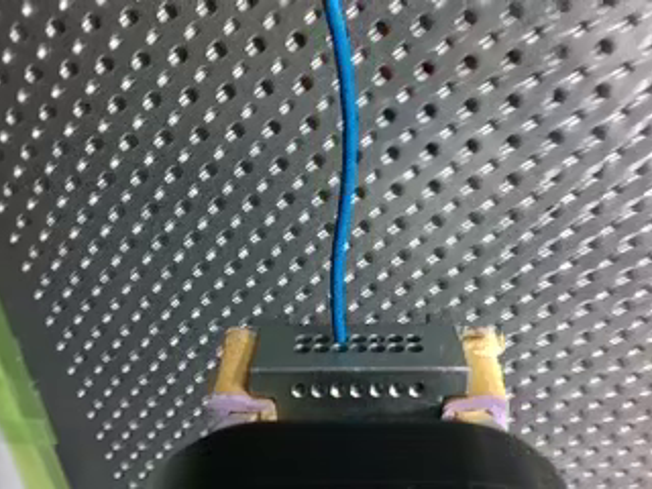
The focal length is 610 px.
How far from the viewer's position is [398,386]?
0.370 ft

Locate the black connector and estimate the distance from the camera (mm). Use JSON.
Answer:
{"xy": [357, 375], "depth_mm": 112}

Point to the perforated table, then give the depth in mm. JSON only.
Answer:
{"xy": [579, 204], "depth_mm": 313}

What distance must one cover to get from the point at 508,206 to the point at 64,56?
0.240 m

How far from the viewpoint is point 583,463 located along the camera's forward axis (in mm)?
394

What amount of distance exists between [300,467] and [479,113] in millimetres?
254

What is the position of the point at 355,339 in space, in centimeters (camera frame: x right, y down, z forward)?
(0.6, 1.9, 12.1)

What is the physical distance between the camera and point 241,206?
0.344 meters

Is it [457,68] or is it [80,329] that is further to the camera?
[80,329]

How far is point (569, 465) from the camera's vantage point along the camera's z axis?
1.301 feet

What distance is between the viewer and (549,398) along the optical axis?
374mm

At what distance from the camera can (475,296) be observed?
13.68 inches

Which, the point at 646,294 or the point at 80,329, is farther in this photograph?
the point at 80,329

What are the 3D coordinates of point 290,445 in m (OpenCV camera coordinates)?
(-0.005, 0.026, 0.079)

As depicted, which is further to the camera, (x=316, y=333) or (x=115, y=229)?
(x=115, y=229)

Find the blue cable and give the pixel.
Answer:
[345,194]

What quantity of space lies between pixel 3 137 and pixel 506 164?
0.894 feet

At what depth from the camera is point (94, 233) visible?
1.207 ft

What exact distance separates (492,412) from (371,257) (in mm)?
239

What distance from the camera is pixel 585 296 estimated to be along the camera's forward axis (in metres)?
0.337
